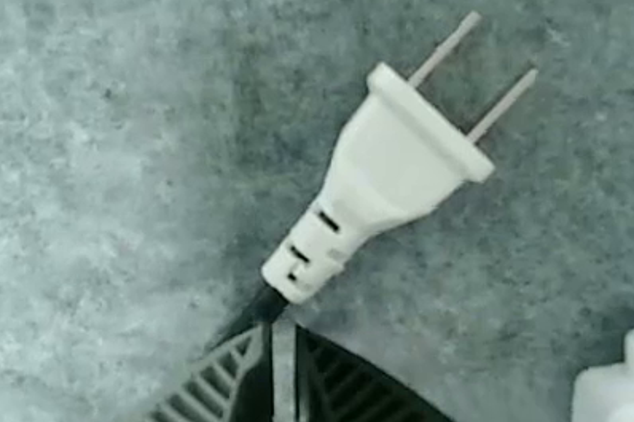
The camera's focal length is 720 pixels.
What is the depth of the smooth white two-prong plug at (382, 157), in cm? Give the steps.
Real span ~ 2.0 cm
Opposite edges: (339, 133), (449, 194)
Span in pixels = sqrt((449 - 339)**2 + (194 - 133)**2) = 126 px
Distance = focal length * real span / span in pixels = 720 * 2.0 / 126 = 11.4 cm
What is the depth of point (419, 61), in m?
0.119
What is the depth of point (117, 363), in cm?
13.1
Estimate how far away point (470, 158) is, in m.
0.109
